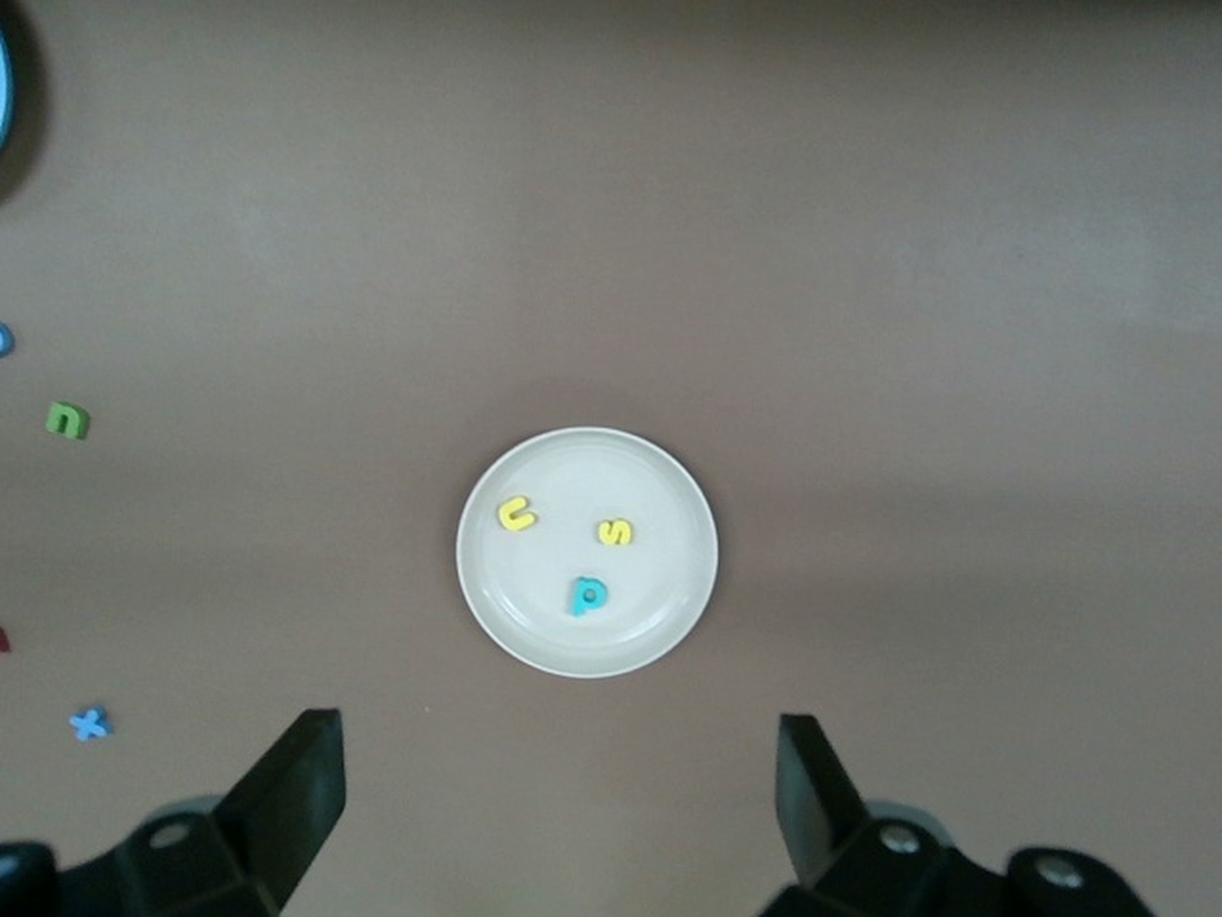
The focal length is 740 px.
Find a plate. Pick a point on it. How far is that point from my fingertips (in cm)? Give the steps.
Where the fingertips would meet: pixel (567, 730), depth ≈ 16.4 cm
Plate: pixel (587, 533), depth ≈ 57.7 cm
Forward = object depth - fingertip depth = 57.7 - 16.4 = 41.3 cm
Right of the fingertips ≈ -1.1 cm
Down from the fingertips ≈ -0.3 cm
Distance = sqrt(forward^2 + right^2 + down^2) = sqrt(41.3^2 + (-1.1)^2 + (-0.3)^2) = 41.3 cm
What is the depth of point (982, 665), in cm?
59.9
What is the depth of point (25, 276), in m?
0.551
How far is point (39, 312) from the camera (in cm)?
55.5
